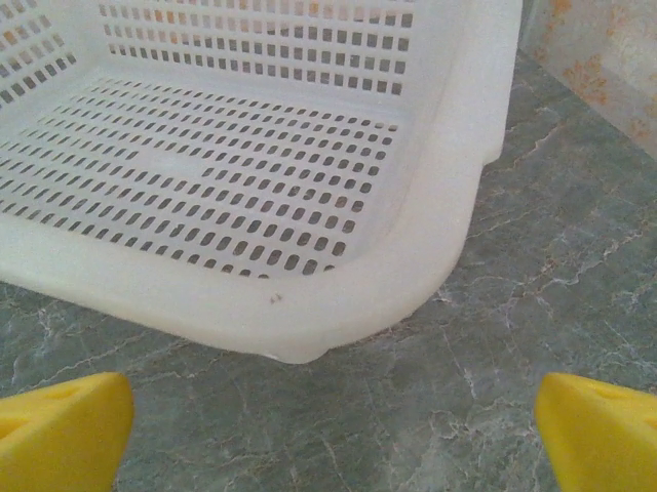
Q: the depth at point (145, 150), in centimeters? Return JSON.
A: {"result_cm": 26.0}
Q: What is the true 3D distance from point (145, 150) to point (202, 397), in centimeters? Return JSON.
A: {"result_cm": 17.2}
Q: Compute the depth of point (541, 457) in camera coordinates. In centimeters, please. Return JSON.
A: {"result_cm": 14.4}
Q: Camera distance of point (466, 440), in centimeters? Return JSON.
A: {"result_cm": 14.9}
